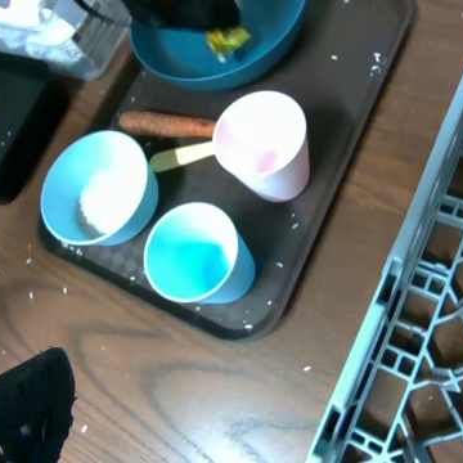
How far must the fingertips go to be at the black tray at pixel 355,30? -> 43.6 centimeters.
